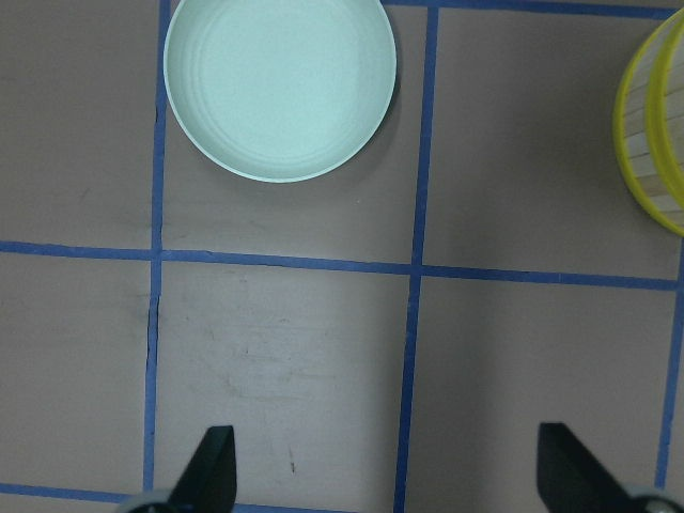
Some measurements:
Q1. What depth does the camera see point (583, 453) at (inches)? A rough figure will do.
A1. 5 in

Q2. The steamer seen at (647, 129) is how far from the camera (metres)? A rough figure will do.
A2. 0.39 m

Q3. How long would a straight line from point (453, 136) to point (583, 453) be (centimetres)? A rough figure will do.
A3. 36 cm

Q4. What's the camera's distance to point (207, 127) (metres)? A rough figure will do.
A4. 0.44 m

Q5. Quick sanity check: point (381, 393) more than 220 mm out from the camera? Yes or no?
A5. yes

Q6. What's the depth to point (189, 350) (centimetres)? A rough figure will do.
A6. 47 cm

